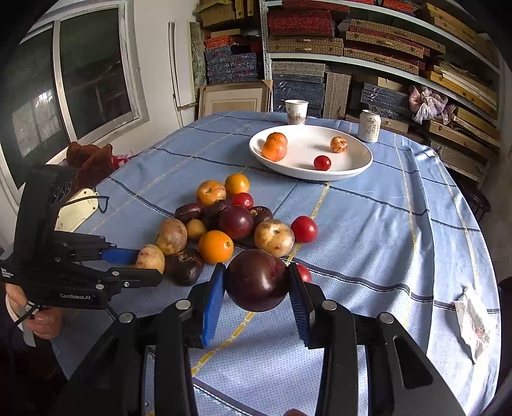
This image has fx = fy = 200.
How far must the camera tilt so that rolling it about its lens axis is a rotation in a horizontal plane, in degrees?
50
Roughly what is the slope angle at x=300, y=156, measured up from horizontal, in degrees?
1
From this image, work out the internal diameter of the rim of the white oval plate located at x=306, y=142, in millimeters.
246
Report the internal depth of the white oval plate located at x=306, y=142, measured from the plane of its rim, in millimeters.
32
